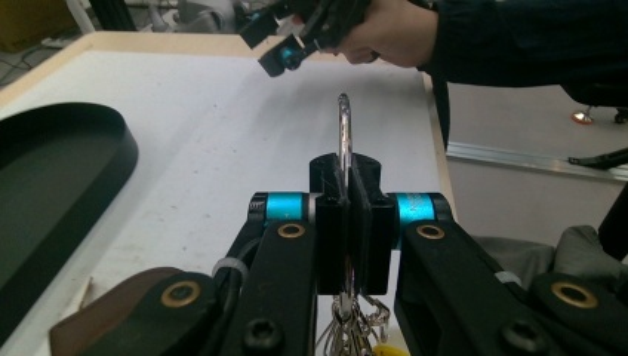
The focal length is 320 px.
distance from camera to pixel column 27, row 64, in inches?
It's 71.9 inches away.
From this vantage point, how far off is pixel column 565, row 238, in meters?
0.352 meters.
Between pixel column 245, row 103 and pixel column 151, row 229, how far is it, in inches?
Approximately 7.2 inches.
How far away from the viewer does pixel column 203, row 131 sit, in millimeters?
Approximately 344 millimeters.
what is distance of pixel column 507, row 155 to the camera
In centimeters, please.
117.9 centimeters.
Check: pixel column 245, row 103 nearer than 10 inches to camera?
no
